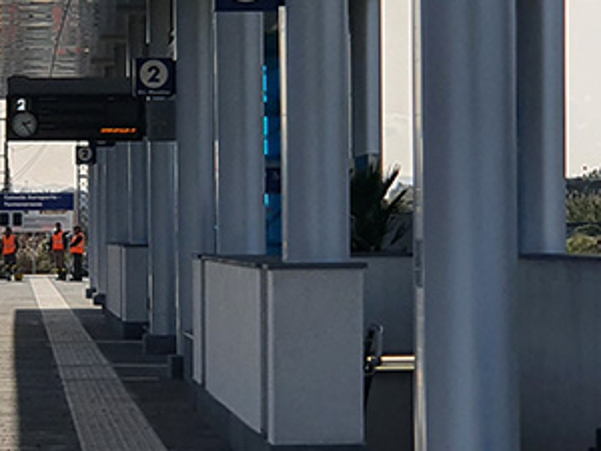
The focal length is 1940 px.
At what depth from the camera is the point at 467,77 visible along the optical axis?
8.50m

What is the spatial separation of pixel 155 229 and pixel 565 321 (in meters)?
10.7

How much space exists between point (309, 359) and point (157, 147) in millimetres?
14591

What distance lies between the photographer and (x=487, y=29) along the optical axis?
8.53m

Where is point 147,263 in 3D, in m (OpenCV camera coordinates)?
(-2.32, 0.58, 29.35)

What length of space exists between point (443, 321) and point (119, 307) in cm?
2511

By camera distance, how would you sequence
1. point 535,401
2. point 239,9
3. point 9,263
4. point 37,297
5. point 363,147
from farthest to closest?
point 9,263, point 37,297, point 363,147, point 535,401, point 239,9

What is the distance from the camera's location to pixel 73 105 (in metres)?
22.1

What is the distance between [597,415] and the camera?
1579 cm

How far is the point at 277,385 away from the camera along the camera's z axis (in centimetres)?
1271

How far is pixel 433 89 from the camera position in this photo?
854 centimetres

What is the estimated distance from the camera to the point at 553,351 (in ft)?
54.2

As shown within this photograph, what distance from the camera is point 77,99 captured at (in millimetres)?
22198

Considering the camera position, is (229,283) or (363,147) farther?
(363,147)

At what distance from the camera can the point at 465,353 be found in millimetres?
8472

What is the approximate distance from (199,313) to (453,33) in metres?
9.31

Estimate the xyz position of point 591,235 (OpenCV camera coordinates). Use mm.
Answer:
(3839, 130, 26277)

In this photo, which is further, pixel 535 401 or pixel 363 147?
pixel 363 147

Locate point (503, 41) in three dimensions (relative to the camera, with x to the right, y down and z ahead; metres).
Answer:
(0.88, -0.80, 8.56)

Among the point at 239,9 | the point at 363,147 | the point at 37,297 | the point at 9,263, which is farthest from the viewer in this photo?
the point at 9,263

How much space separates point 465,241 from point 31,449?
289 inches

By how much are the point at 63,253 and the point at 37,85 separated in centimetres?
5571
